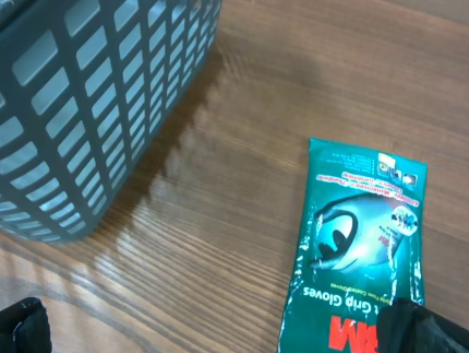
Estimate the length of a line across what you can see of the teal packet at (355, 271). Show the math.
Real size: about 12.9 cm
Opposite edges: (295, 262), (422, 282)
Size in the image = sqrt((422 - 295)^2 + (282 - 262)^2) = 129 px
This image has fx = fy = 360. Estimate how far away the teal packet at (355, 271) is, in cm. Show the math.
Depth = focal length * real size / size in the image = 360 * 12.9 / 129 = 36.0 cm
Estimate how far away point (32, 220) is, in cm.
26.0
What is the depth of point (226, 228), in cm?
38.2
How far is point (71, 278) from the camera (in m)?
0.349
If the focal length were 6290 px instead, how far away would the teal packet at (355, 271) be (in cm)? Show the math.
Depth = focal length * real size / size in the image = 6290 * 12.9 / 129 = 629.0 cm
